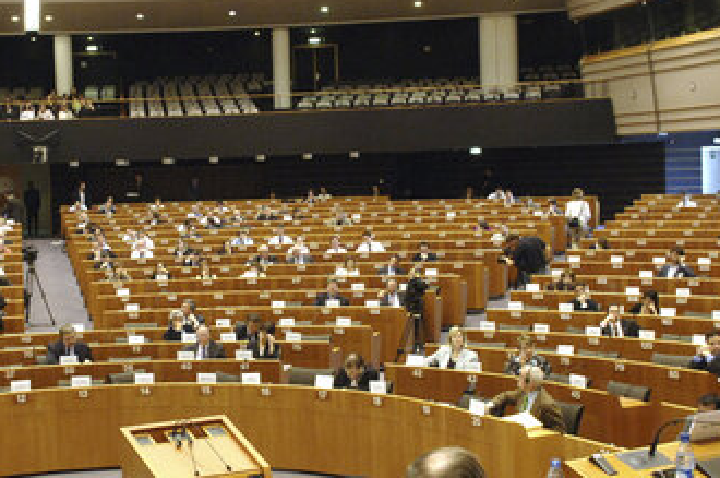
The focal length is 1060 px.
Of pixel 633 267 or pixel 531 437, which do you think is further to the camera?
pixel 633 267

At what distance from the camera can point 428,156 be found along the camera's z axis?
28545mm

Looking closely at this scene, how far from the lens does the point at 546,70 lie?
91.1ft

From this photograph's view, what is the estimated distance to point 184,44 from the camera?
96.5ft

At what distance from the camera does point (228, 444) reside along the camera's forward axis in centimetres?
639

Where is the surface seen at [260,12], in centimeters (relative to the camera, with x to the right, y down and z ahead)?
(-249, -564, 2626)

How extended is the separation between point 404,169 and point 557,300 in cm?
1672

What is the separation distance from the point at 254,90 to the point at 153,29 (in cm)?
335

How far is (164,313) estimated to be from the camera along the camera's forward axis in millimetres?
12165

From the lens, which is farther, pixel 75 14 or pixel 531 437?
pixel 75 14

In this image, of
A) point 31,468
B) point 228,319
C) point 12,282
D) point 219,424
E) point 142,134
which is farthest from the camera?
point 142,134

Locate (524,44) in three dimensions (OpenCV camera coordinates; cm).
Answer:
(424, -510, 2880)

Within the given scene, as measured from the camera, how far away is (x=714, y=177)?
26.0 meters

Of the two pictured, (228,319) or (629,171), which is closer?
(228,319)

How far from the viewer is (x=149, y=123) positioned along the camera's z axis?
81.0ft

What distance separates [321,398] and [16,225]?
39.2 feet

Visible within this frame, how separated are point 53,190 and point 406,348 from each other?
1769 centimetres

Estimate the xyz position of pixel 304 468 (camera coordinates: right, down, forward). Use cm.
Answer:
(-47, 191, 885)

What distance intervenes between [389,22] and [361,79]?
5.55 feet

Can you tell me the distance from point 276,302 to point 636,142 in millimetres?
16618

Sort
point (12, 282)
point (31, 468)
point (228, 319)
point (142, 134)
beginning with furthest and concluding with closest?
point (142, 134) → point (12, 282) → point (228, 319) → point (31, 468)

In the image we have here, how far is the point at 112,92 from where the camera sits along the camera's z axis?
2862cm

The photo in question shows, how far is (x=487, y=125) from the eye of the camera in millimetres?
25241
